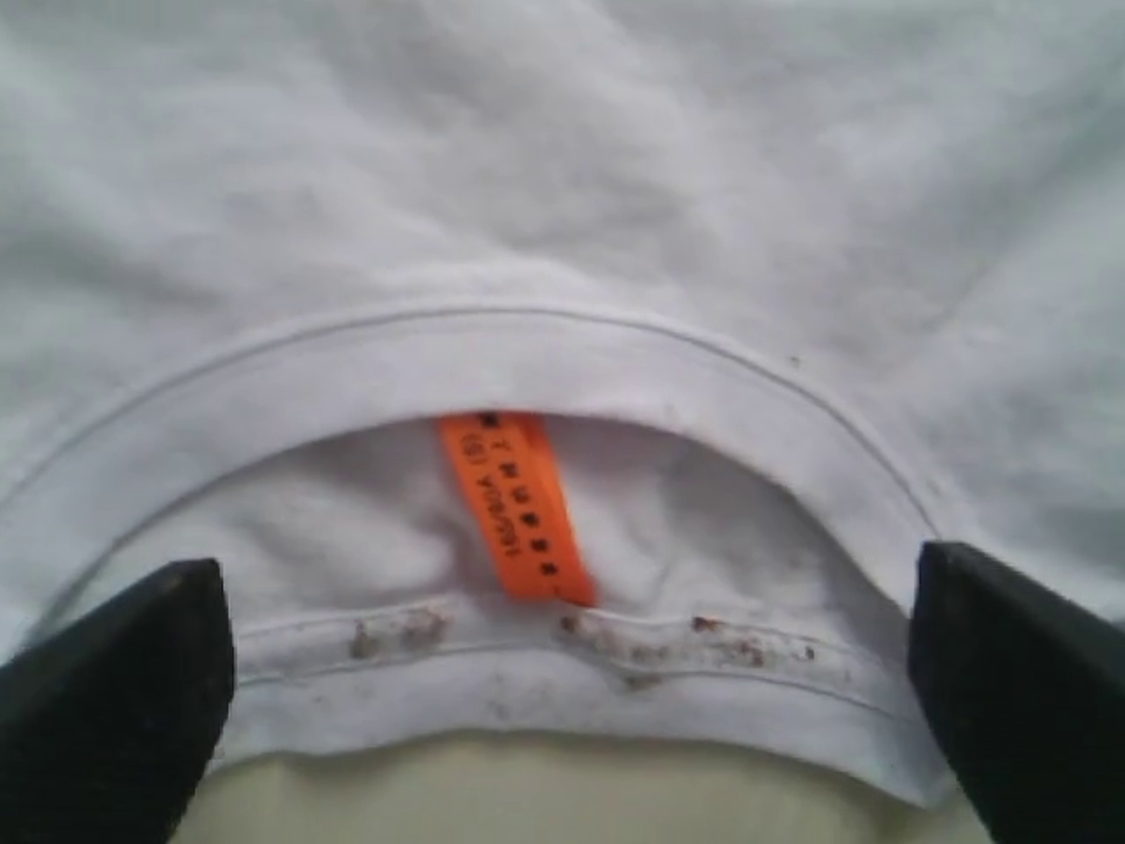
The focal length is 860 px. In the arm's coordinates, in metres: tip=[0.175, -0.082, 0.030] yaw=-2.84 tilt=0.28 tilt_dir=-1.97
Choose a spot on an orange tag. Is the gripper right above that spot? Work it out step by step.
Orange tag: at (501, 456)
Going straight down, the gripper lands at: (534, 535)
Error right in the picture ≈ -0.006 m
Error up in the picture ≈ 0.014 m
Picture right, in the arm's axes = (cos(yaw), sin(yaw)) = (cos(-2.84), sin(-2.84)) = (-0.955, -0.297)
Picture up, in the arm's axes = (-sin(yaw), cos(yaw)) = (0.297, -0.955)
Move = error right · picture right + error up · picture up = -0.006 · (-0.955, -0.297) + 0.014 · (0.297, -0.955) = (0.010, -0.012) m
Goal = tip + move = (0.175, -0.082) + (0.010, -0.012) = (0.185, -0.094) m
Length of the move = √(0.010² + (-0.012)²) = 0.016 m
Lined up (within 0.02 m)? 0.016 < 0.02, so yes
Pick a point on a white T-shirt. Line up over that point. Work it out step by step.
White T-shirt: at (786, 250)
Going straight down, the gripper lands at: (534, 535)
Error right in the picture ≈ 0.048 m
Error up in the picture ≈ 0.050 m
Picture right, in the arm's axes = (cos(yaw), sin(yaw)) = (cos(-2.84), sin(-2.84)) = (-0.955, -0.297)
Picture up, in the arm's axes = (-sin(yaw), cos(yaw)) = (0.297, -0.955)
Move = error right · picture right + error up · picture up = 0.048 · (-0.955, -0.297) + 0.050 · (0.297, -0.955) = (-0.031, -0.062) m
Goal = tip + move = (0.175, -0.082) + (-0.031, -0.062) = (0.144, -0.144) m
Length of the move = √((-0.031)² + (-0.062)²) = 0.069 m
Lined up already (within 0.02 m)? 0.069 ≥ 0.02, so no
